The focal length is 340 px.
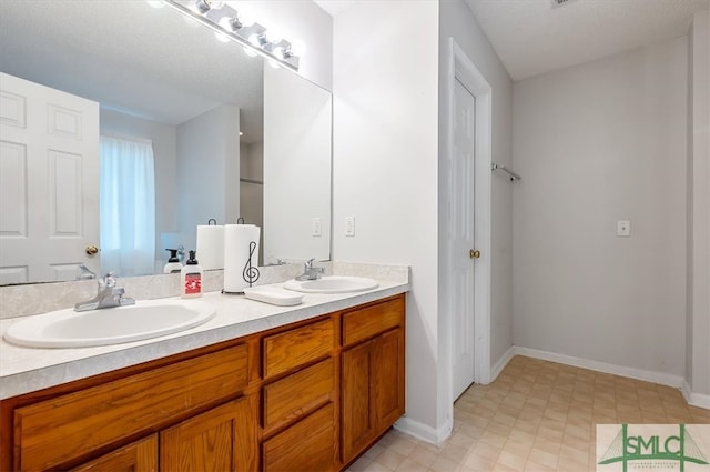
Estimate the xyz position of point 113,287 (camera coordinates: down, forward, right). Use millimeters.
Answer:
(168, 1112, -792)

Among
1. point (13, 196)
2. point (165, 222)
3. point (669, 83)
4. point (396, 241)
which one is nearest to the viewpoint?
point (13, 196)

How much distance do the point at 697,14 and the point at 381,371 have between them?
2.80 metres

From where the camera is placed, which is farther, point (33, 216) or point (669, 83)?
point (669, 83)

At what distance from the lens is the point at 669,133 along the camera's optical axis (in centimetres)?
235

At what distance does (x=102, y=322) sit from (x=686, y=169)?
3.35m

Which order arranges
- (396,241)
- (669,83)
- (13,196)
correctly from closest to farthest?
(13,196) < (396,241) < (669,83)

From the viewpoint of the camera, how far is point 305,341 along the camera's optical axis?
4.00 feet

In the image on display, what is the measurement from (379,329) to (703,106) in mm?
2373

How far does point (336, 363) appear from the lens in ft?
4.46

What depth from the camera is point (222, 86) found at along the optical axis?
1.60 metres

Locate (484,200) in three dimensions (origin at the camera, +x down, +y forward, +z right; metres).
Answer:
(-0.25, 2.35, 0.90)

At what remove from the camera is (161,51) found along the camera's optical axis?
1.38 meters

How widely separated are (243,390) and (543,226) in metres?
2.72

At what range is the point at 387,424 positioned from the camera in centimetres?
163

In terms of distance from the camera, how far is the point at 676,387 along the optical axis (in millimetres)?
2311

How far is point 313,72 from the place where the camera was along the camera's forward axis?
1989 millimetres

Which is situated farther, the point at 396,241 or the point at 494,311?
the point at 494,311

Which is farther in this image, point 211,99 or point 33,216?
point 211,99

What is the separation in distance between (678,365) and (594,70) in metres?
2.23

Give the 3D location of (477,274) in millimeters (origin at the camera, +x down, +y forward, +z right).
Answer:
(273, 2383, 862)

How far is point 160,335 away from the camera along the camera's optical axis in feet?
2.72

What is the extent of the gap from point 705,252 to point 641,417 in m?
1.05
